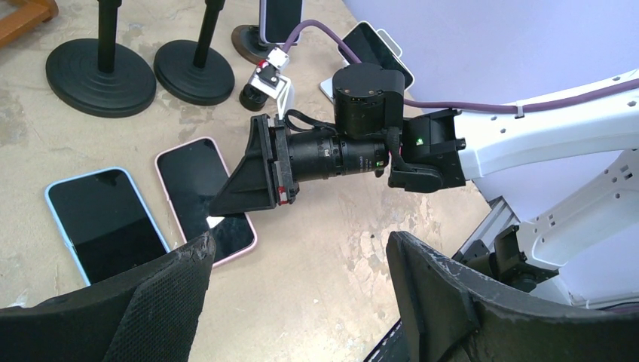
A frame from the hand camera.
Camera-frame coordinates of the pink-cased phone (x right, y down, z forward), in centimetres?
(-9.2, 7.8, 38.7)

